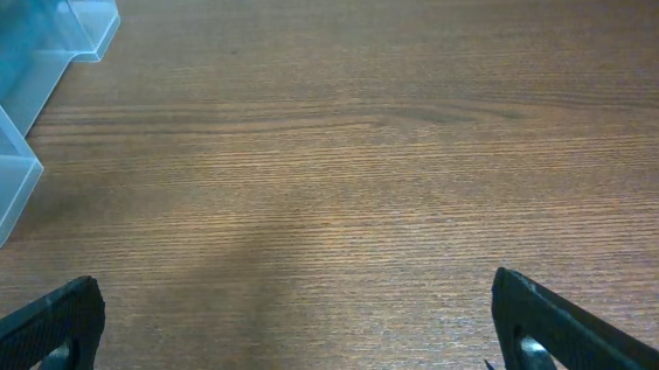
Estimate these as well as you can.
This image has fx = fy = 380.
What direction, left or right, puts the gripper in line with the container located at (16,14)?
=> left
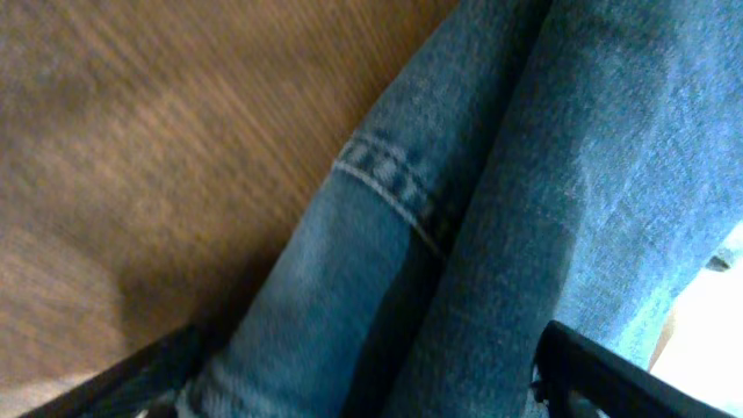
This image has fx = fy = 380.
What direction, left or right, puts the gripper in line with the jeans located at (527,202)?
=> right
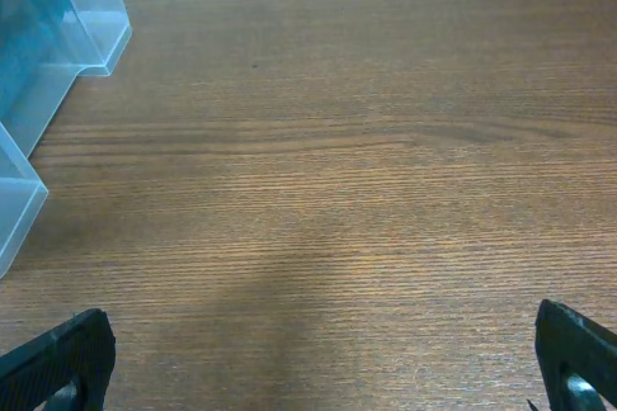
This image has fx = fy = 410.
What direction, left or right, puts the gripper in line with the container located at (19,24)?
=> left
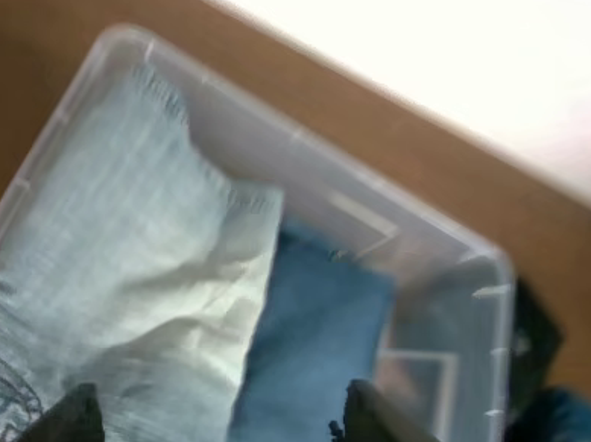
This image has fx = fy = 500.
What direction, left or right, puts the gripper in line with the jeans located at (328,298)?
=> right
